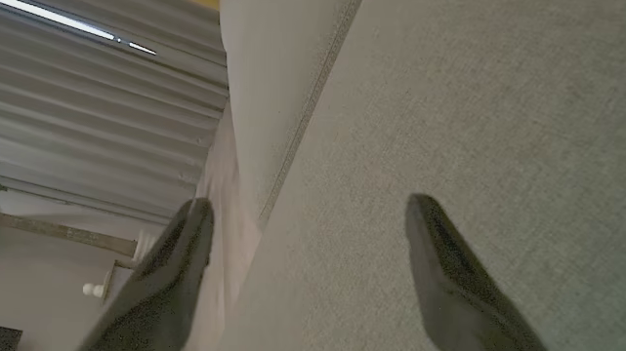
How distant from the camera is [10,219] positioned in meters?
3.215

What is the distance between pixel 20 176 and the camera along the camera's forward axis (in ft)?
12.512

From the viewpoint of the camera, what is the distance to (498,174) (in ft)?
0.590

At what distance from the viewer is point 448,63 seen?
0.229 m

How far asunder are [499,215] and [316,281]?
0.463ft

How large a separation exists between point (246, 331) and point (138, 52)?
11.650 ft

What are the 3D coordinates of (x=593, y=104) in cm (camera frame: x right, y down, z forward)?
(8.8, -2.2, 15.2)

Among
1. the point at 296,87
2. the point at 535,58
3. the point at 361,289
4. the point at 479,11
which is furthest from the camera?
the point at 296,87

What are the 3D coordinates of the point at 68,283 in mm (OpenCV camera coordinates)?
(-1669, 738, 3238)

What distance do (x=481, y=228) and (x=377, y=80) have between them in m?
0.145

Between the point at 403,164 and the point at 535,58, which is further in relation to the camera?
the point at 403,164

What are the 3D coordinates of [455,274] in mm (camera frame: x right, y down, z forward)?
(24, 17, 81)

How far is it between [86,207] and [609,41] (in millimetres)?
4376

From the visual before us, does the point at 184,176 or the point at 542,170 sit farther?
the point at 184,176

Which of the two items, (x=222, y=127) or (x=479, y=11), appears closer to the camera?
(x=479, y=11)

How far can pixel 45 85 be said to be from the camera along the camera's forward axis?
354.7 cm

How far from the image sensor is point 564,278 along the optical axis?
0.145 m

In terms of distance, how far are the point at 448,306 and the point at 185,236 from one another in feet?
0.165

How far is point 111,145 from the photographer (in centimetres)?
383.7

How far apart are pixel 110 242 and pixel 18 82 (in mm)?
1395

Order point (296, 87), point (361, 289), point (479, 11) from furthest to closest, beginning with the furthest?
point (296, 87)
point (361, 289)
point (479, 11)

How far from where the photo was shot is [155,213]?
4135 millimetres

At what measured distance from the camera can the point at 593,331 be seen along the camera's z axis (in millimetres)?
134
